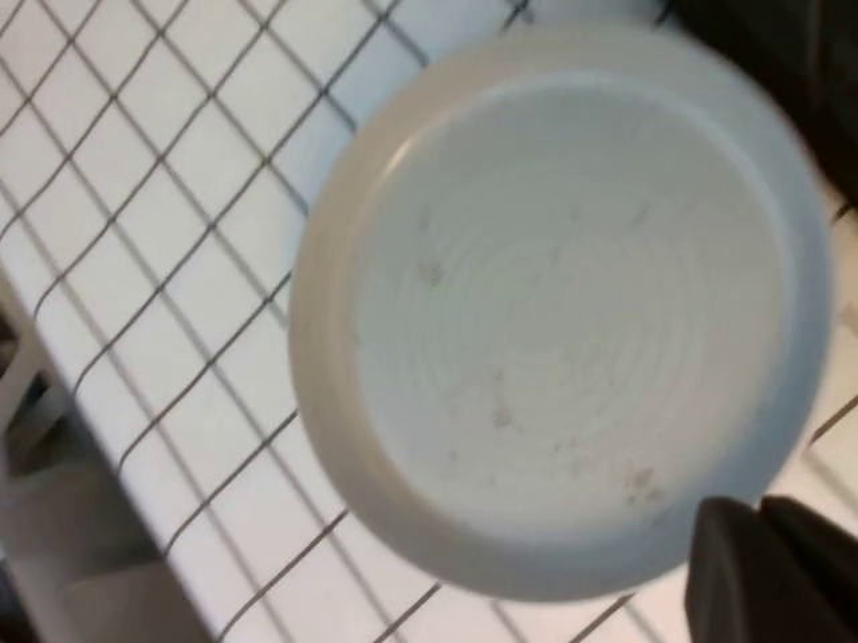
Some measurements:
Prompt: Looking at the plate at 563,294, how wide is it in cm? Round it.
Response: 21 centimetres.

